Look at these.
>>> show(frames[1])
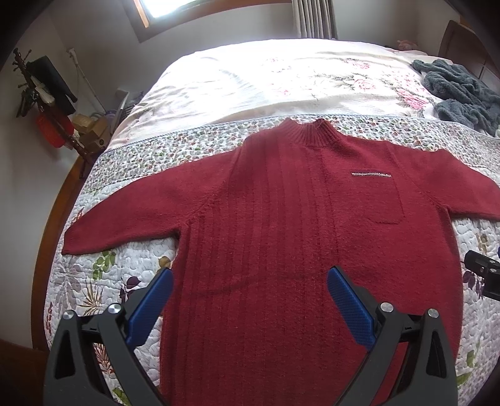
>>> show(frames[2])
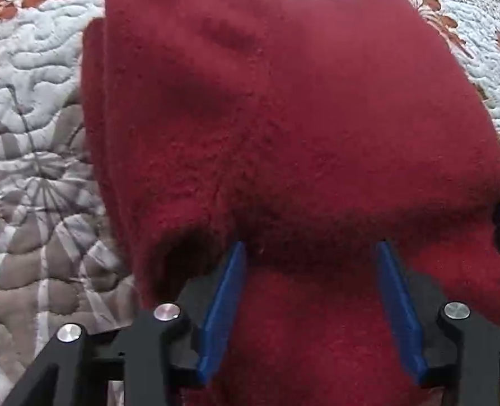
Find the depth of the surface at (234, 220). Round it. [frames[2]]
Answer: 0.13 meters.
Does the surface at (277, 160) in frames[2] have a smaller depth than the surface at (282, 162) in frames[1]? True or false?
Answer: True.
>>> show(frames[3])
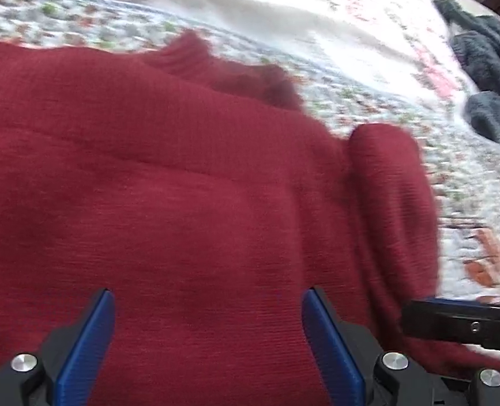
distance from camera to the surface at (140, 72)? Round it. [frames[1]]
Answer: 1.28 meters.
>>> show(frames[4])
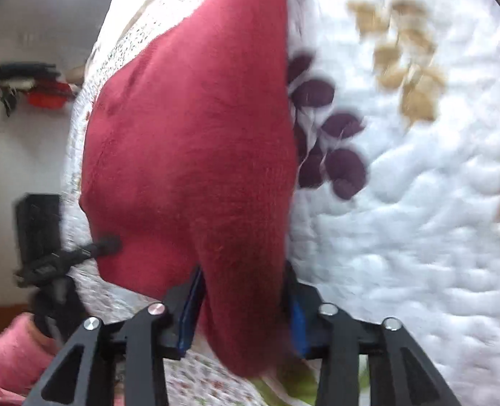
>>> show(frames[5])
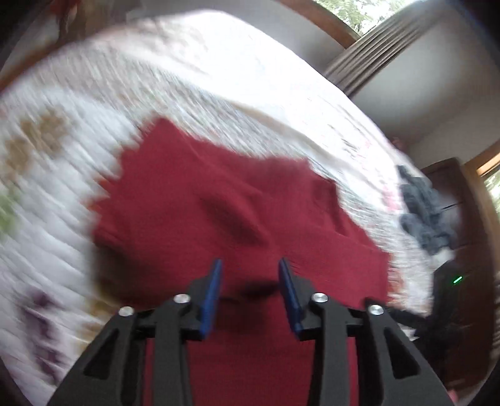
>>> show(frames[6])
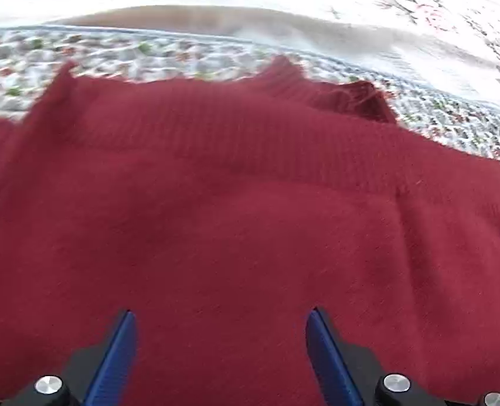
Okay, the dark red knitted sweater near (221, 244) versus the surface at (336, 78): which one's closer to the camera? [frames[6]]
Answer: The dark red knitted sweater near (221, 244).
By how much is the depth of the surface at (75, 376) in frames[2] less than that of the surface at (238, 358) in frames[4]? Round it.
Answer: 0.05 meters.
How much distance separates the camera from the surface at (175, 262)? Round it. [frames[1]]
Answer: 0.25 meters.
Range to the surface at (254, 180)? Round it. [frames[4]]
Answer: 0.11 meters.
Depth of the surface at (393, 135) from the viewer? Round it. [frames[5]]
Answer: 1.26 meters.
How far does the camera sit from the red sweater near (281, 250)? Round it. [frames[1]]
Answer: 0.24 meters.
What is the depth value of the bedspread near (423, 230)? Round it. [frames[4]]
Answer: 0.09 meters.
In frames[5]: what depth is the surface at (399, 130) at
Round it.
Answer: 1.21 meters.
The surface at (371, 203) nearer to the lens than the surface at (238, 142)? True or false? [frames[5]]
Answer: False.
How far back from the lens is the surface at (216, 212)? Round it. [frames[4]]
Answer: 0.11 meters.
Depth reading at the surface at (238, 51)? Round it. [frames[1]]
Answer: 0.73 meters.
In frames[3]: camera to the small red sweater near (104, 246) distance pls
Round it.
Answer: 0.16 meters.
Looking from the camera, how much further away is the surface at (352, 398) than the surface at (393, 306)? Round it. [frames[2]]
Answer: 0.03 meters.
